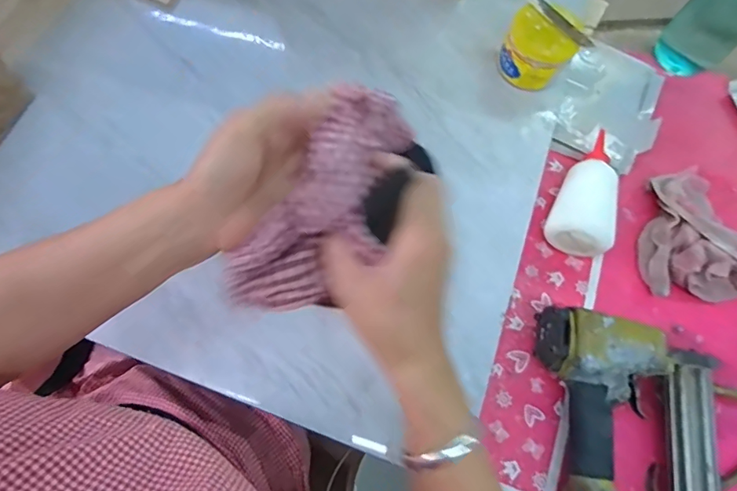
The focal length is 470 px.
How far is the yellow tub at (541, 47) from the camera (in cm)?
54.2
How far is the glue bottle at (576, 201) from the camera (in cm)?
51.4
